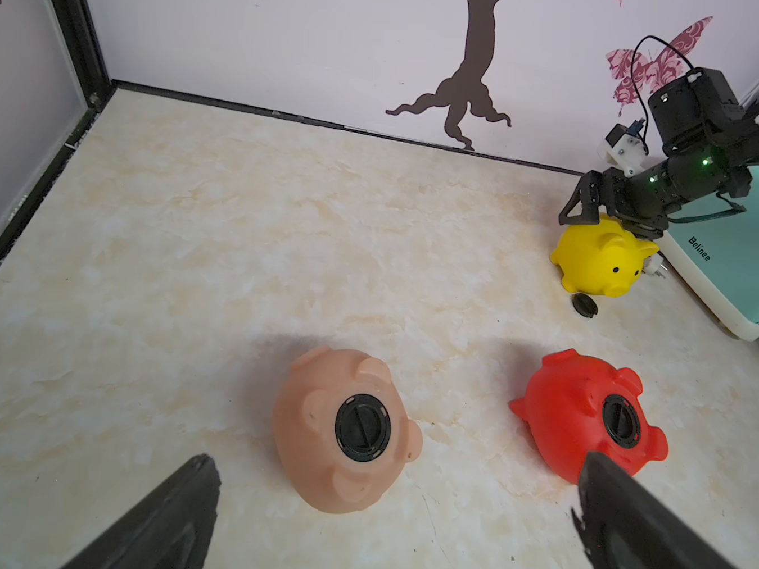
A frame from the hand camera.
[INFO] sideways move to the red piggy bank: Right by 6.6 inches
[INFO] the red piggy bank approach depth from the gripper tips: 7.3 inches
